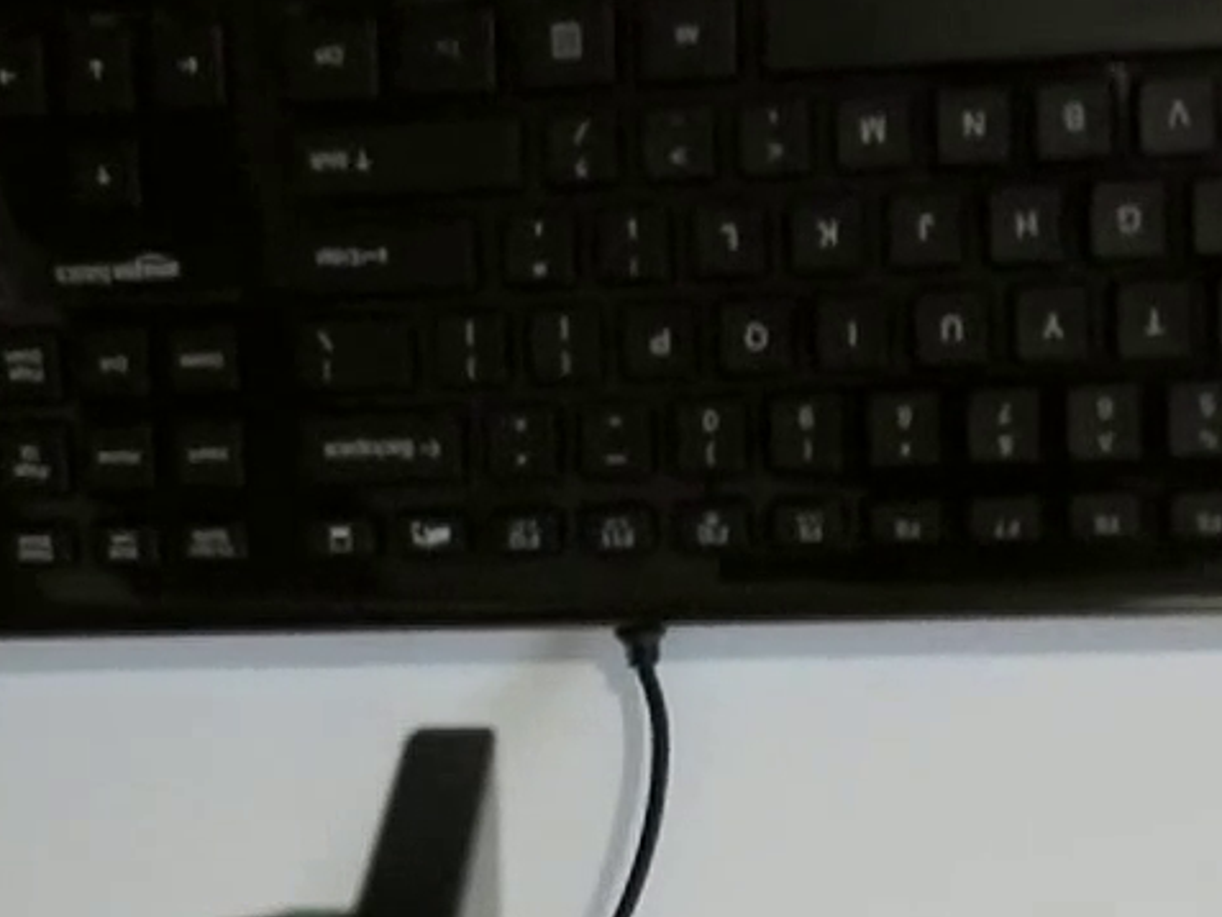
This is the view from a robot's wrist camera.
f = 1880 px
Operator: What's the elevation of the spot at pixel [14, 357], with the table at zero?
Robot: It's 0.018 m up.
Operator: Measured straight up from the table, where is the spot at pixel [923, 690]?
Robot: It's 0.000 m up.
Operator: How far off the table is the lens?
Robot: The camera is at 0.387 m.
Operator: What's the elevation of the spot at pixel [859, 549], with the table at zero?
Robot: It's 0.017 m up.
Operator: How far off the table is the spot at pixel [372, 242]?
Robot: It's 0.017 m up.
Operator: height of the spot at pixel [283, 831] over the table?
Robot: It's 0.000 m up.
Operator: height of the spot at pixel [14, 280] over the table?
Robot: Its height is 0.015 m.
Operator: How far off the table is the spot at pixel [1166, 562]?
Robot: It's 0.016 m up.
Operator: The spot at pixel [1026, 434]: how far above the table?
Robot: Its height is 0.018 m.
